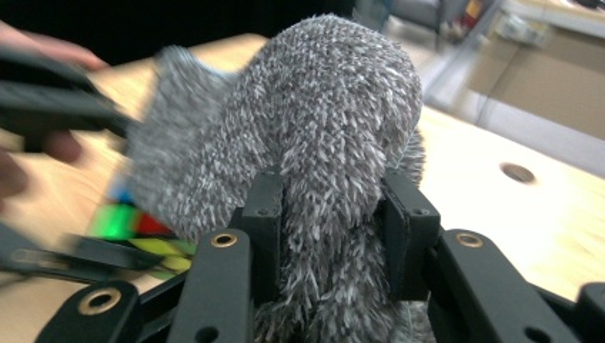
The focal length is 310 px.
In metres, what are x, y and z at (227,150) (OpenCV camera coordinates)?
(-0.029, -0.008, 0.121)

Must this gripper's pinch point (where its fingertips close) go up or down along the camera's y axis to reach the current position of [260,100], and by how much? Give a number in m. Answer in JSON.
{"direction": "up", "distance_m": 0.033}

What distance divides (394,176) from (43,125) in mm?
161

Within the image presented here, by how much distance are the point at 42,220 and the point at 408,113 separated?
32.6 cm

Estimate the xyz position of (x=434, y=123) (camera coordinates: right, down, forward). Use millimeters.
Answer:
(216, -77, 503)

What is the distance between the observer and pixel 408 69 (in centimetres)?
10.7

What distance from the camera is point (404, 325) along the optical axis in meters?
0.081

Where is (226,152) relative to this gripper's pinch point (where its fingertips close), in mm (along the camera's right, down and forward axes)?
(-38, -14, 9)

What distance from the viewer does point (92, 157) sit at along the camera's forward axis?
0.349 metres

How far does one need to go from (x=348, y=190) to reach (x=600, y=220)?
17.43 inches

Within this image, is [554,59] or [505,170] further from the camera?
[554,59]

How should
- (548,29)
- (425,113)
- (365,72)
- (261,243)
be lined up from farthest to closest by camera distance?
(548,29), (425,113), (365,72), (261,243)

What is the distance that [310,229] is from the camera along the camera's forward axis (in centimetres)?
7.9

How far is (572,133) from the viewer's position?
1.316m

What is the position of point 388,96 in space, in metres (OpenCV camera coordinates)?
(0.027, -0.023, 0.095)

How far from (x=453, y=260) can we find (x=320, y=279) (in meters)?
0.031

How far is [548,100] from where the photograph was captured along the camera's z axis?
4.315 feet

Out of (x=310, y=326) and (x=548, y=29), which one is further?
(x=548, y=29)

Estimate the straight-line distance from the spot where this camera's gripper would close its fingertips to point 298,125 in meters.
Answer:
0.029

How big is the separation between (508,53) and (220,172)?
1.620 meters

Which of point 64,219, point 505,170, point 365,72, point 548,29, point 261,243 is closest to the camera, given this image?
point 261,243

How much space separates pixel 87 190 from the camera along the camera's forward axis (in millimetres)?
309

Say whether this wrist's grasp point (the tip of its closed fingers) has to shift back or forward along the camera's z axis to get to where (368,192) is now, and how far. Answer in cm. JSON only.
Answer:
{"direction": "back", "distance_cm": 3.0}

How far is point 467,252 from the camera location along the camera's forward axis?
65 millimetres

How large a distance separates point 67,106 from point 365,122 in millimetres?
143

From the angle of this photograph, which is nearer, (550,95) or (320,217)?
(320,217)

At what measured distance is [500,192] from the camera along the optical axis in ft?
1.256
